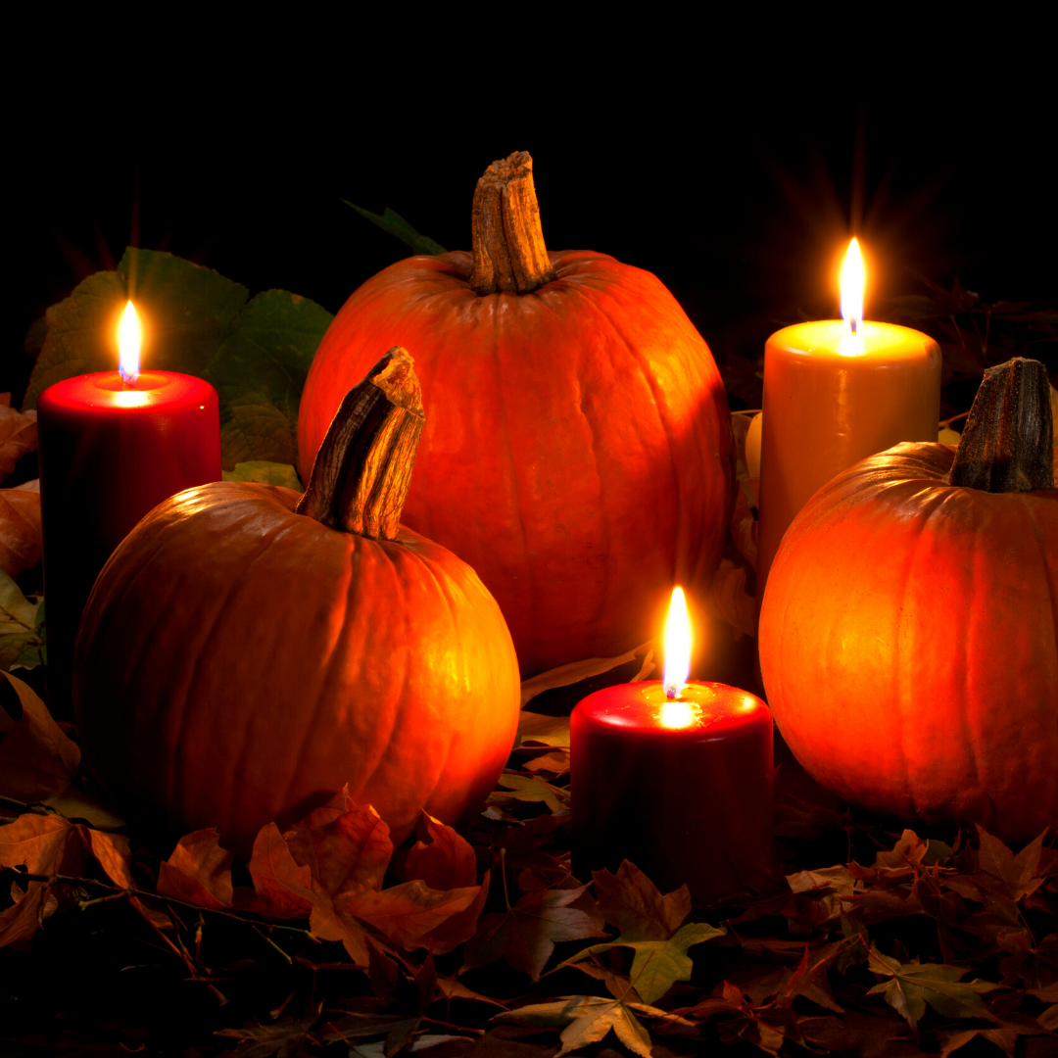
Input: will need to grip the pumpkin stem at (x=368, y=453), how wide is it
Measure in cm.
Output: From the image, the width of the pumpkin stem at (x=368, y=453) is estimated at 3.1 centimeters.
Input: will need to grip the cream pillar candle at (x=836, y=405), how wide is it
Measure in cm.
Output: From the image, the width of the cream pillar candle at (x=836, y=405) is estimated at 7.2 centimeters.
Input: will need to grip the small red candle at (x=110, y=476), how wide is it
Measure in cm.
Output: From the image, the width of the small red candle at (x=110, y=476) is estimated at 6.7 centimeters.
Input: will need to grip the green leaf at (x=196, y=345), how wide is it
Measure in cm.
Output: From the image, the width of the green leaf at (x=196, y=345) is estimated at 12.4 centimeters.
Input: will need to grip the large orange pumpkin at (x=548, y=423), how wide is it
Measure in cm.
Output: From the image, the width of the large orange pumpkin at (x=548, y=423) is estimated at 16.6 centimeters.
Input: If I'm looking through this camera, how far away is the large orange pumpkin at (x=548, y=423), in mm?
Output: The distance from the camera to the large orange pumpkin at (x=548, y=423) is 844 millimeters.
